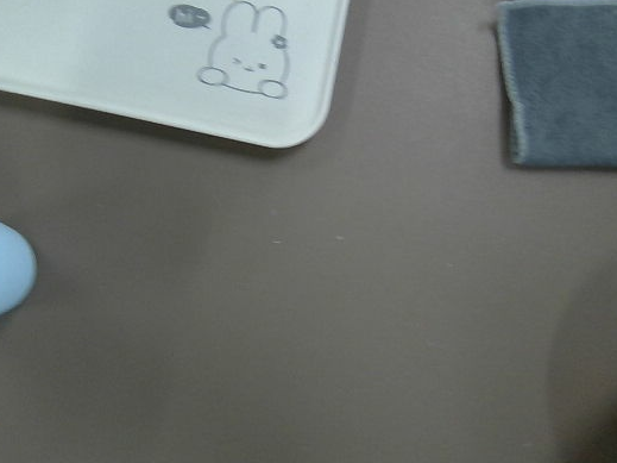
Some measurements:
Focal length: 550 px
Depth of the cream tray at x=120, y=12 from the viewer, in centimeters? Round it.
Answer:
About 36 centimeters from the camera.
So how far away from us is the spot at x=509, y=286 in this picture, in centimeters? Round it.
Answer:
The depth is 37 centimeters.
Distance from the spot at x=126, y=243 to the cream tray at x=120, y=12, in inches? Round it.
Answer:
Approximately 6 inches.
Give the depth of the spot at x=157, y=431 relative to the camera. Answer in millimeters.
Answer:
344 millimeters or so.
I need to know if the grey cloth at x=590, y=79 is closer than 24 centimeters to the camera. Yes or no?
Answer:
no
